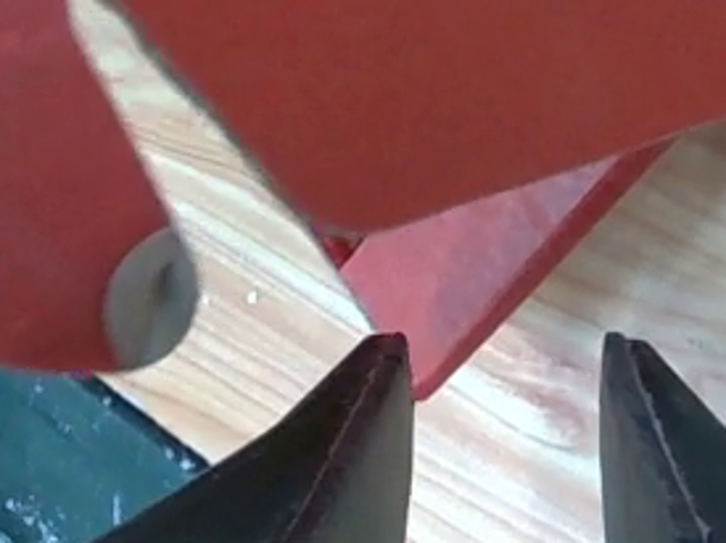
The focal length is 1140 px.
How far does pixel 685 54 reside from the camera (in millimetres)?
115

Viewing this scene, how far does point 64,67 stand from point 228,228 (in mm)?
170

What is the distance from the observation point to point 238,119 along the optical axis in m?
0.079

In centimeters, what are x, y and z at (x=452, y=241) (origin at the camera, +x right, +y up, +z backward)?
(1.3, 0.4, -15.7)

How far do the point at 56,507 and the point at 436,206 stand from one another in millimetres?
250

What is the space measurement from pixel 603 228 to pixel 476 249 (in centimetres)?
2.9

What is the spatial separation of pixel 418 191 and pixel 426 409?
0.124 meters

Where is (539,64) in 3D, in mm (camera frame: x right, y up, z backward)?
(16, 19, -100)

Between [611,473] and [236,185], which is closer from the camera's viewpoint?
[611,473]

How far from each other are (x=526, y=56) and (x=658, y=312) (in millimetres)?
80

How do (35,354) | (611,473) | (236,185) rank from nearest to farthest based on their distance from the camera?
1. (35,354)
2. (611,473)
3. (236,185)

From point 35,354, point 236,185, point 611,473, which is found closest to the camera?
point 35,354

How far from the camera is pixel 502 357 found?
0.634ft

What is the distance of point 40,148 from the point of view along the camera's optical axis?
0.070 metres

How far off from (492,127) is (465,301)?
0.065 metres

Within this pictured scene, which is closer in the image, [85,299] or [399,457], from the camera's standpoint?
[85,299]

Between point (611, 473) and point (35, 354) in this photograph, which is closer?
point (35, 354)

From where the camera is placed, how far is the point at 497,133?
9.5cm

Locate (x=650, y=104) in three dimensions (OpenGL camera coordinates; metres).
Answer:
(0.029, 0.017, -0.110)

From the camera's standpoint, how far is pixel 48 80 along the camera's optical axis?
70 millimetres

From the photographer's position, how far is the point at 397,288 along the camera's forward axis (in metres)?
0.166

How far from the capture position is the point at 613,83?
10.7 cm

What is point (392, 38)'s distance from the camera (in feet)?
0.292
